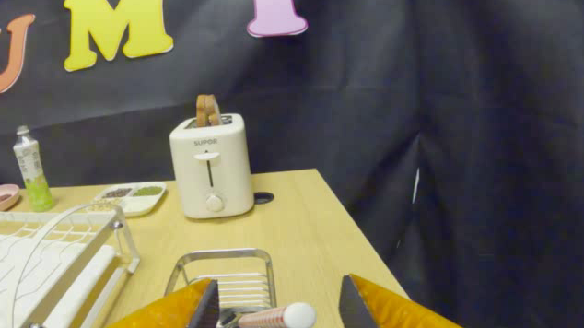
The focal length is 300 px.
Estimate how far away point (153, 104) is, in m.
0.739
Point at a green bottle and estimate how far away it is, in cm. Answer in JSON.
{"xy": [32, 170], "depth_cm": 47.7}
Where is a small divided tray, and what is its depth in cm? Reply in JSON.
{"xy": [133, 197], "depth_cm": 56.7}
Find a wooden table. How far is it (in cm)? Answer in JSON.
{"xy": [309, 233], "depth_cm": 41.8}
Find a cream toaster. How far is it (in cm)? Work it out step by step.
Position in the image: (211, 167)
Edge pixels: (173, 170), (249, 161)
Apparent size = √((249 − 173)² + (170 − 161)²) = 77 px
True size ≈ 12.4 cm
Depth = focal length × true size / apparent size = 300 × 12.4 / 77 = 48.3 cm
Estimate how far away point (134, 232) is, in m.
0.435
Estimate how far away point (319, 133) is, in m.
0.850
